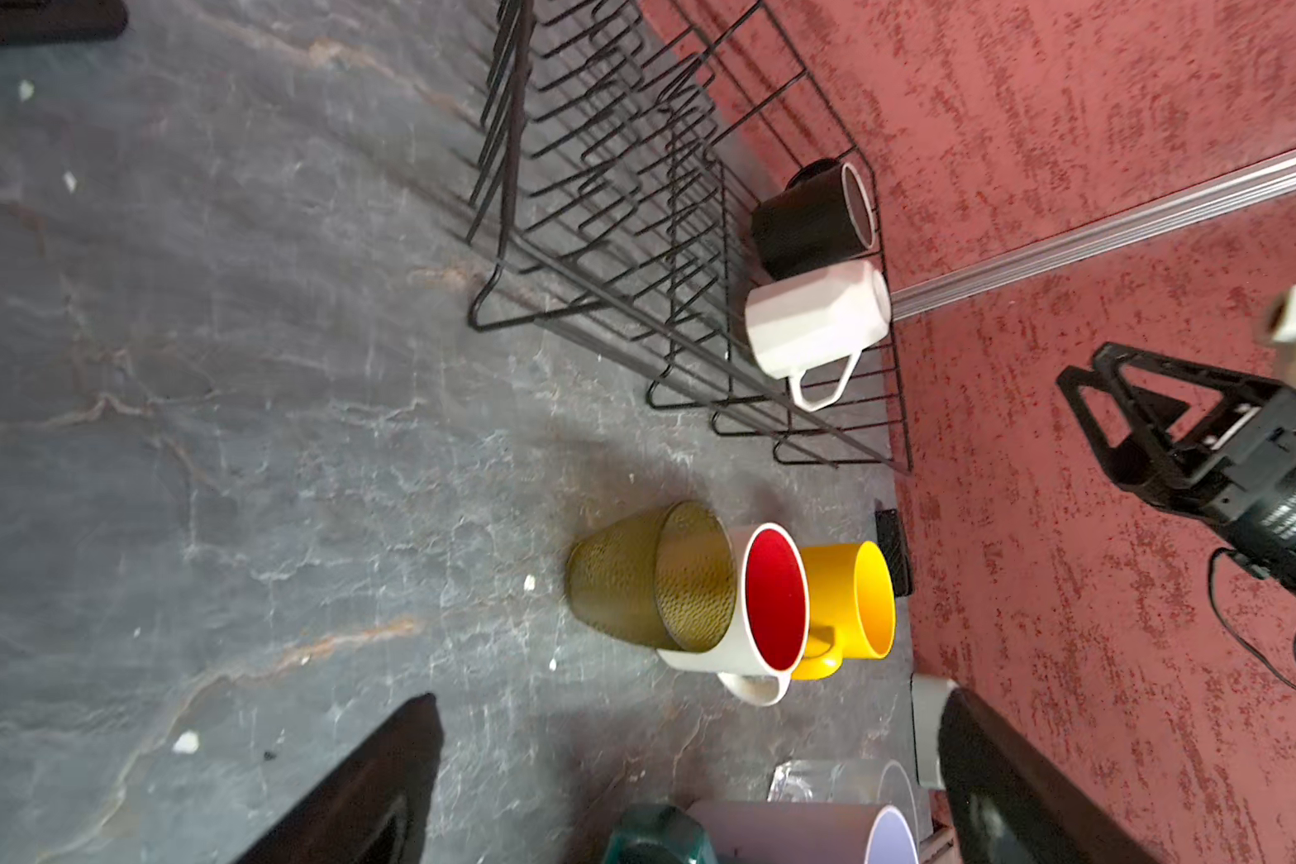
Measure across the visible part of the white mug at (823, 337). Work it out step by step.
Actual span ≈ 12.1 cm
Edge pixels: (755, 358), (890, 317)
Span in pixels = √((890 − 755)² + (358 − 317)²) = 141 px
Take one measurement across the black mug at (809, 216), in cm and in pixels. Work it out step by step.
Actual span ≈ 12.1 cm
Edge pixels: (752, 233), (869, 200)
Span in pixels = √((869 − 752)² + (233 − 200)²) = 122 px
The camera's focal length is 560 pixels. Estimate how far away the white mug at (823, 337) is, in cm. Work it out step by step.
Distance = focal length × actual span ÷ span in pixels = 560 × 12.1 ÷ 141 = 48.1 cm
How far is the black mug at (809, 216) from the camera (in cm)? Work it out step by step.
Distance = focal length × actual span ÷ span in pixels = 560 × 12.1 ÷ 122 = 55.5 cm
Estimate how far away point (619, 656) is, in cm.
34.4
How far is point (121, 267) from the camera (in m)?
0.20
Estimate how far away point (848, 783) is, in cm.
41.0
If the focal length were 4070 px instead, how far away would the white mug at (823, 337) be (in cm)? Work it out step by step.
Distance = focal length × actual span ÷ span in pixels = 4070 × 12.1 ÷ 141 = 349.3 cm
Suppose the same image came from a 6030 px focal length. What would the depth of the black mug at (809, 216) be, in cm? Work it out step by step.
Distance = focal length × actual span ÷ span in pixels = 6030 × 12.1 ÷ 122 = 598.1 cm
